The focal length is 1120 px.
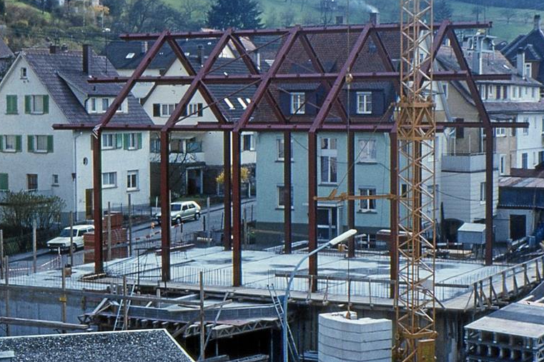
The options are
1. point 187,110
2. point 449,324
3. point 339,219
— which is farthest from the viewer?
point 187,110

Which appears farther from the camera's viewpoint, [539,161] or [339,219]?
[539,161]

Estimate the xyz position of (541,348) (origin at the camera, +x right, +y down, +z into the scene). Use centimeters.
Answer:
(598, 372, 2491)

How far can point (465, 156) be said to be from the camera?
4895cm

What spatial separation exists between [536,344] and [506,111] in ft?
117

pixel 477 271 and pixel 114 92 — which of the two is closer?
pixel 477 271

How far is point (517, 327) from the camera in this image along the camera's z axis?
83.9ft

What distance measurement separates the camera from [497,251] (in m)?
46.7

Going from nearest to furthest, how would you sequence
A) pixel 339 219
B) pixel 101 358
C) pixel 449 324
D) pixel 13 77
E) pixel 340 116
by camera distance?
1. pixel 101 358
2. pixel 449 324
3. pixel 340 116
4. pixel 339 219
5. pixel 13 77

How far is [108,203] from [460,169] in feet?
56.8

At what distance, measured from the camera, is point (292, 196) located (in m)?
50.4

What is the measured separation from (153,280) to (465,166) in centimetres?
1783

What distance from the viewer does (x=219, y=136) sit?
68.3 m

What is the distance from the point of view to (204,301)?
106ft

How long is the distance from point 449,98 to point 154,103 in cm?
2281

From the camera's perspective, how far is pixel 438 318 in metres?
31.8

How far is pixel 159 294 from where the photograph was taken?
116 ft

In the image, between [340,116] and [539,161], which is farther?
[539,161]

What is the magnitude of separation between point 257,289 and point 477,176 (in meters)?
18.3

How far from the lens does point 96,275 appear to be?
37.7 meters

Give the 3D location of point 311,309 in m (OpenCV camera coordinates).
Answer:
(1.17, 3.82, 33.30)

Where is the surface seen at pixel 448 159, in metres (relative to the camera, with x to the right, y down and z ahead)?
(7.79, -0.95, 49.36)

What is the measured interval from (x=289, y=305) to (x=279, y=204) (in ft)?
58.6
